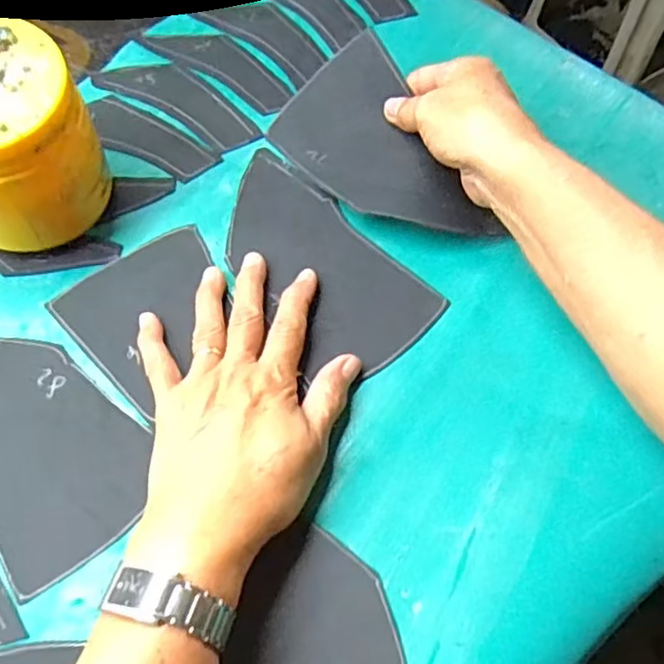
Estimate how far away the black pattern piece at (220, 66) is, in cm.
47.4
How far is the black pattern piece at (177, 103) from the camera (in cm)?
46.2
